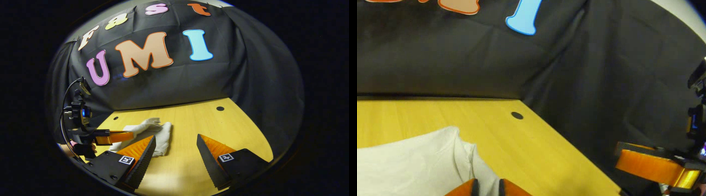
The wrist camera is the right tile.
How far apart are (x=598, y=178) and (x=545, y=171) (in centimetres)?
19.0

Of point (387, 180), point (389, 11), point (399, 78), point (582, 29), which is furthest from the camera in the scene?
point (582, 29)

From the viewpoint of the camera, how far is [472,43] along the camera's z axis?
432 mm

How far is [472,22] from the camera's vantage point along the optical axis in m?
0.389

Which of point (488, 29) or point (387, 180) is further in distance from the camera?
point (488, 29)

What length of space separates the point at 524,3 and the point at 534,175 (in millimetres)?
579

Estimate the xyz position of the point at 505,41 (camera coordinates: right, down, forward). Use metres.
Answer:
(-0.078, -0.218, 0.506)

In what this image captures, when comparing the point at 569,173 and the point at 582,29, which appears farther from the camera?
the point at 582,29

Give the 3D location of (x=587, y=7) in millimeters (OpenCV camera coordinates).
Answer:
(324, -529, 671)

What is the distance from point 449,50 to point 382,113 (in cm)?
27.4

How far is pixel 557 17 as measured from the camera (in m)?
0.601

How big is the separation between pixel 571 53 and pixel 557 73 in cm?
14.0

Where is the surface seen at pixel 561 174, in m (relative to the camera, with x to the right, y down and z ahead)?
(0.087, 0.215, 0.362)

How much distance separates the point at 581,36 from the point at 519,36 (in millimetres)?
374

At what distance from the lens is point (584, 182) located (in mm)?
357

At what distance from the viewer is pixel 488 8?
0.392 m

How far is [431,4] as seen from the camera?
0.914 ft

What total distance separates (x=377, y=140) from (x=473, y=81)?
0.370 meters

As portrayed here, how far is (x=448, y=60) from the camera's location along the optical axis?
1.344 ft

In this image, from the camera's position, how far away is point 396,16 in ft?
0.749

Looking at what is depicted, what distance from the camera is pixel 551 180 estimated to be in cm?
33.0

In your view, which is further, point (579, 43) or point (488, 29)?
point (579, 43)

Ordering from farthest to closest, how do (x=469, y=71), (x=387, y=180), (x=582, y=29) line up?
1. (x=582, y=29)
2. (x=469, y=71)
3. (x=387, y=180)
